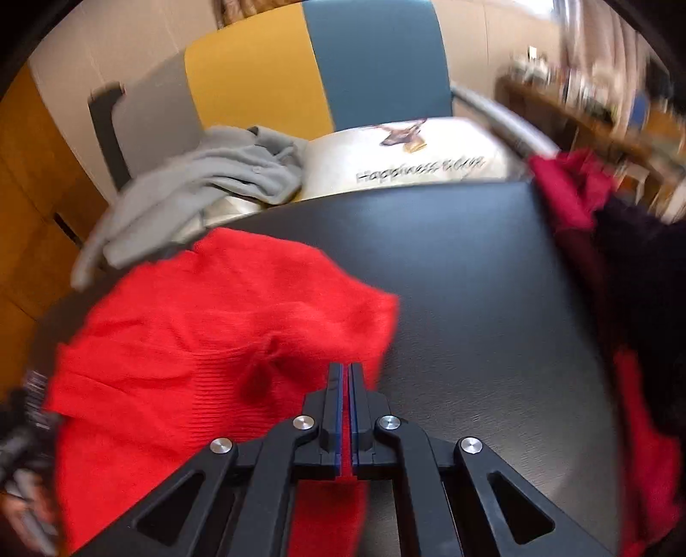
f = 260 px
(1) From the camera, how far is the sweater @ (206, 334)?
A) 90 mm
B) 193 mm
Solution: B)
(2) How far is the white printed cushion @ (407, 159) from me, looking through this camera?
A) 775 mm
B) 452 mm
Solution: B)
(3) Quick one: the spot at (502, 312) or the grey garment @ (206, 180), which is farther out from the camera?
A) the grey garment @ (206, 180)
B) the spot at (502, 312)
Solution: A)
